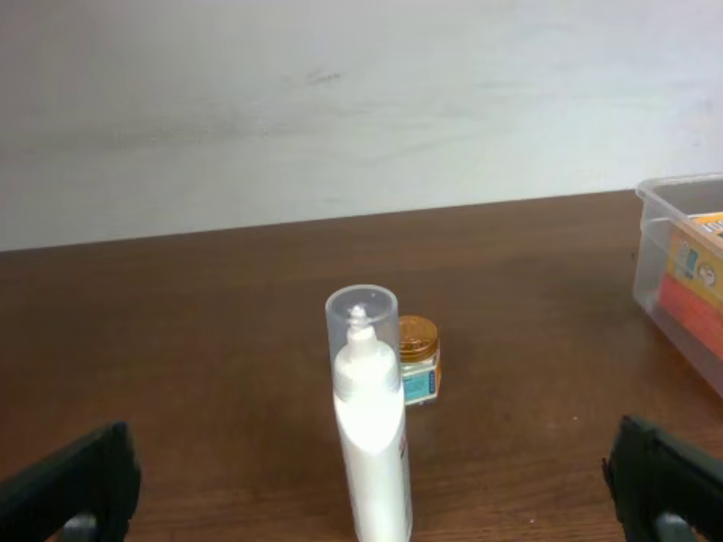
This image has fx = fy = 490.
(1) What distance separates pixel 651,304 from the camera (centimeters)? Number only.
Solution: 38.7
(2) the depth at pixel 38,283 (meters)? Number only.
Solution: 0.561
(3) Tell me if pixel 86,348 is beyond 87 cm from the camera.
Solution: No.
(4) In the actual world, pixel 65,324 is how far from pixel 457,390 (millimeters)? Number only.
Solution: 378
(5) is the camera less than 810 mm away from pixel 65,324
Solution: Yes.
